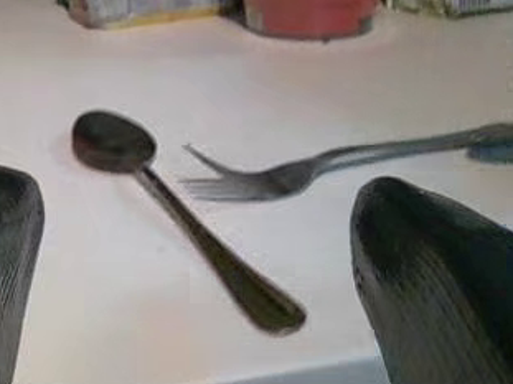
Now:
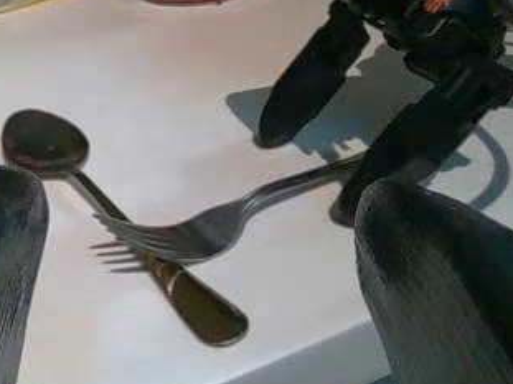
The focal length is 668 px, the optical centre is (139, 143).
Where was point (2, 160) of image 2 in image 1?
[72, 153]
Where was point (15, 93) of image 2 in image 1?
[103, 97]
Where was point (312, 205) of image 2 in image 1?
hidden
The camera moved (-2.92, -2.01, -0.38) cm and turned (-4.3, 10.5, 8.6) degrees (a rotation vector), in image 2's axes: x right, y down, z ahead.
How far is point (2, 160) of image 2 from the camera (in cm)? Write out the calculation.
Same point in image 1: (72, 153)
Lens distortion: small
With the camera's turn undone = (72, 153) rotated by (4.3, -10.5, -8.6) degrees = (-57, 122)
Shift in x = -57 - 2 = -59 px
Pixels from centre = -57 - 139 = -196 px
Depth = (focal length × move right - pixels from centre × move ahead) / shift = (668 × (-2.92) - (-196) × (-0.38)) / (-59) = (-1950.56 - 74.48) / (-59) = -2025.04 / (-59) = 34.3 cm
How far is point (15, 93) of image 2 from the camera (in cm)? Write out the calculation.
Same point in image 1: (103, 97)
Lens distortion: small
With the camera's turn undone = (103, 97) rotated by (4.3, -10.5, -8.6) degrees = (-33, 60)
Shift in x = -33 - 15 = -48 px
Pixels from centre = -33 - 139 = -172 px
Depth = (focal length × move right - pixels from centre × move ahead) / shift = (668 × (-2.92) - (-172) × (-0.38)) / (-48) = (-1950.56 - 65.36) / (-48) = -2015.92 / (-48) = 42.0 cm
